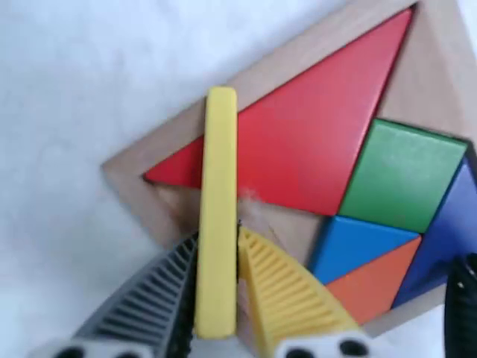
Operator: If the arm slides the green square to the left in the image, does that move it away from or toward the large red triangle at (298, 142)?
(1) toward
(2) away from
Robot: 1
Operator: Hit the square wooden tray at (134, 175) sideways toward the farthest side edge of the frame. Which way is that, left or right?
(1) right
(2) left
Robot: 1
Operator: If the large red triangle at (298, 142) had been mistakenly moved to exactly where the orange parallelogram is, which way would it need to go back in the image, right or left?
(1) right
(2) left
Robot: 2
Operator: Scanning this photo from bottom to top, which of the large red triangle at (298, 142) or the light blue triangle at (358, 243) do you reach last?
(1) the large red triangle
(2) the light blue triangle
Robot: 1
Operator: To get the orange parallelogram out of the picture by the longest sideways route, do I slide it left or right?
(1) left
(2) right
Robot: 1
